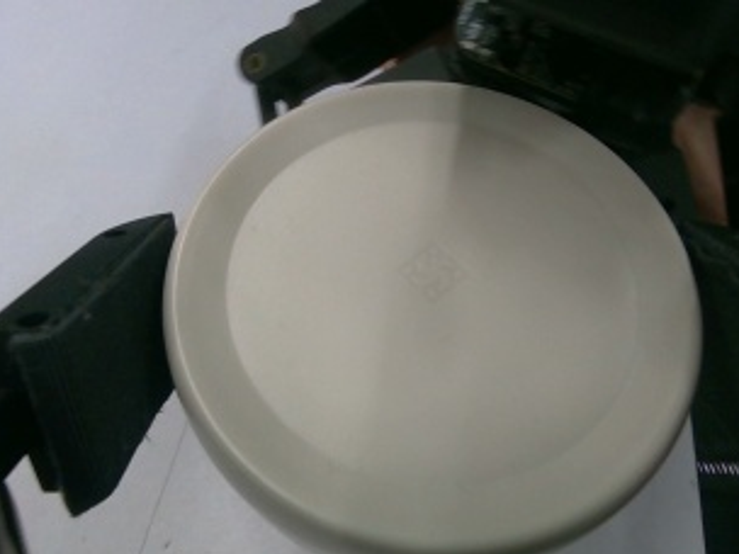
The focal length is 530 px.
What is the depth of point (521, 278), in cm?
8.5
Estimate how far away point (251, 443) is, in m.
0.070
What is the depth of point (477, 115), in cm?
9.8
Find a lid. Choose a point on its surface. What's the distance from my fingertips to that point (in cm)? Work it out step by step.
Where the fingertips would meet: at (412, 269), depth: about 10.8 cm
Lid: at (433, 329), depth: about 8.0 cm
Ahead = object depth - fingertip depth = 8.0 - 10.8 = -2.8 cm
Right of the fingertips: about 0.2 cm
Down from the fingertips: about 1.0 cm
Straight-line distance = sqrt(ahead^2 + right^2 + down^2) = sqrt((-2.8)^2 + 0.2^2 + 1.0^2) = 3.0 cm
